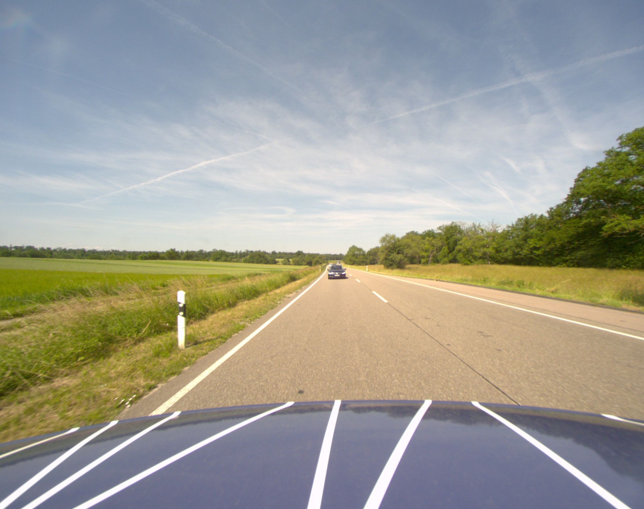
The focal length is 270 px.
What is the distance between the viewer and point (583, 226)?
4958cm

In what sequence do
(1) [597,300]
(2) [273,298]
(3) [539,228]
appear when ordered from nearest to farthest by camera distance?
(1) [597,300], (2) [273,298], (3) [539,228]

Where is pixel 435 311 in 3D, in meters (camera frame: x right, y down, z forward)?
(3.84, 1.90, 8.66)

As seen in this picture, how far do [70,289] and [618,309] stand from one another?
2197 cm

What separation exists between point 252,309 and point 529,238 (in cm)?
7388

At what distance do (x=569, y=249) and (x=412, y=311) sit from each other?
6249cm

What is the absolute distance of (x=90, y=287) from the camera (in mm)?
14242

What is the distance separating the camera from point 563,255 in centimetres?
5236

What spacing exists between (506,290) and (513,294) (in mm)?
797

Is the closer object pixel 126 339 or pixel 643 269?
pixel 126 339

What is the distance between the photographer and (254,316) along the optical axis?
896 centimetres

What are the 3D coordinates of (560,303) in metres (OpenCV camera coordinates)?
(9.53, 1.95, 9.98)

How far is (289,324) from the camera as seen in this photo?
761 centimetres

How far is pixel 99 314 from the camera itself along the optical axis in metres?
6.08

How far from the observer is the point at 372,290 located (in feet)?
50.8

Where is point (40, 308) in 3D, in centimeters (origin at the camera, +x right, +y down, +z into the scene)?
(-1111, 217, 1127)

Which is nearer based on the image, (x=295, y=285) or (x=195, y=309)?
(x=195, y=309)

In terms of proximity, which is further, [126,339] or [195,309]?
[195,309]

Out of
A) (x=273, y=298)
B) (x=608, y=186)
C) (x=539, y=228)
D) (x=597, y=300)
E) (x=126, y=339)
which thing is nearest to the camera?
(x=126, y=339)

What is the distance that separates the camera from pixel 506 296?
11906 millimetres

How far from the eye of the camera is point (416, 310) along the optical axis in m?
8.68

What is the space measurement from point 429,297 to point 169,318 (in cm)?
1008

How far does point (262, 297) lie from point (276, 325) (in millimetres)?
7223
